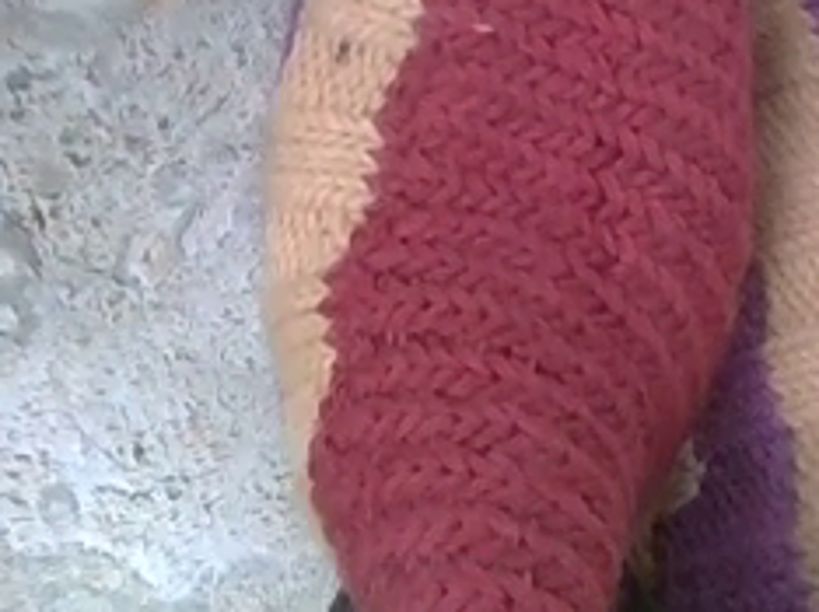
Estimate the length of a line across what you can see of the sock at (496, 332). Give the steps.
Physical size ≈ 2.9 cm
Edge pixels: (271, 295), (713, 369)
Size in the image = √((713 - 271)² + (369 - 295)²) = 448 px
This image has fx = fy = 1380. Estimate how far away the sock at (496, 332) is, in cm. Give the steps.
Depth = focal length · physical size / size in the image = 1380 · 2.9 / 448 = 8.9 cm
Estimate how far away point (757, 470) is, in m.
0.10
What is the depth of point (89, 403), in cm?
12.3
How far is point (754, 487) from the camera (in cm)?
9.6
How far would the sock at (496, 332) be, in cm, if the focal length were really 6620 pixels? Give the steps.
Depth = focal length · physical size / size in the image = 6620 · 2.9 / 448 = 42.9 cm
